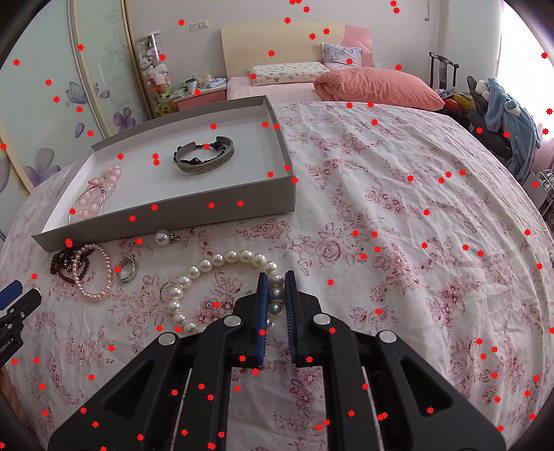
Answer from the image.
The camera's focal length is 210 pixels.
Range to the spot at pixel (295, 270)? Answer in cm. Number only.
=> 13.4
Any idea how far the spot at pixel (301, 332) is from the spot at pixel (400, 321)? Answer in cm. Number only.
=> 7.6
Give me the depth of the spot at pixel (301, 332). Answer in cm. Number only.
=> 7.1
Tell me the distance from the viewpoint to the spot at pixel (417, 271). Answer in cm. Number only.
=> 12.4
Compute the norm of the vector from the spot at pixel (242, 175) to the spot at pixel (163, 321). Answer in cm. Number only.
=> 14.4
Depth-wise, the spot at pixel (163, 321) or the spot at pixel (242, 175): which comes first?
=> spot at pixel (163, 321)
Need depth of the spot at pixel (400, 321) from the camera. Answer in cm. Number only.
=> 10.4
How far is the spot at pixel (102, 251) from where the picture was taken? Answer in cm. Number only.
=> 14.7
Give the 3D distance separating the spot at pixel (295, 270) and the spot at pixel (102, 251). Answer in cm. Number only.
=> 17.3
